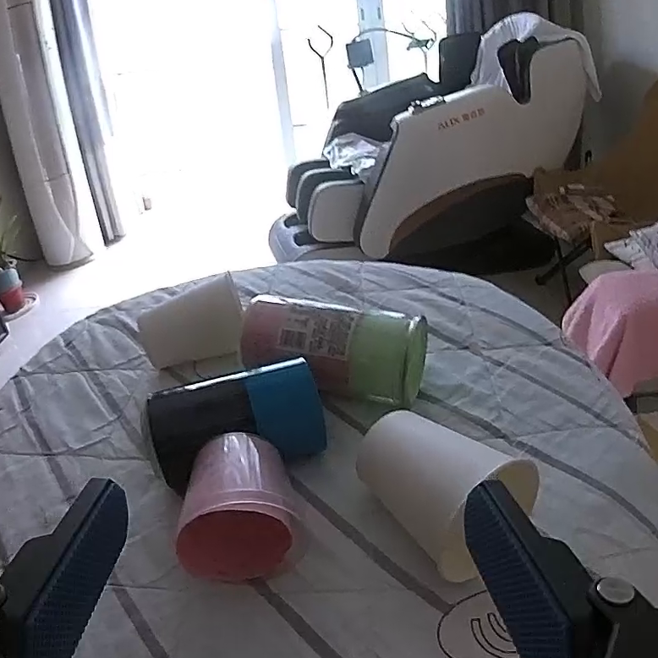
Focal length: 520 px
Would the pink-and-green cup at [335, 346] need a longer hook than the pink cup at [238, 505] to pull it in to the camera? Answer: yes
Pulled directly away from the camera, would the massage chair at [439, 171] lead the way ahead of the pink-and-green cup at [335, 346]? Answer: yes
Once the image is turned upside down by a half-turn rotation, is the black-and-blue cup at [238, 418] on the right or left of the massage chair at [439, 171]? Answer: right
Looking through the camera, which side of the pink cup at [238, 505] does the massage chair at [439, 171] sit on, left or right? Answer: right
